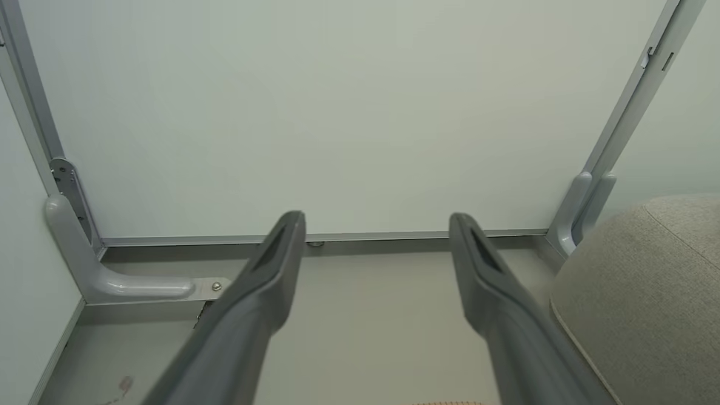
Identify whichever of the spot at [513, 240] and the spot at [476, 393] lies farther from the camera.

spot at [513, 240]

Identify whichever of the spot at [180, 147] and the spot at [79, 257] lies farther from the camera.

spot at [180, 147]

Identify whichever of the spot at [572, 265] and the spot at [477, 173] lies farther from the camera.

spot at [477, 173]

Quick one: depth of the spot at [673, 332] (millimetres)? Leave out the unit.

401

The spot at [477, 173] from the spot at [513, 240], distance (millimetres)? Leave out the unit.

303

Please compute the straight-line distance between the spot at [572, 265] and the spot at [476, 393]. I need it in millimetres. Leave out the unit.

260

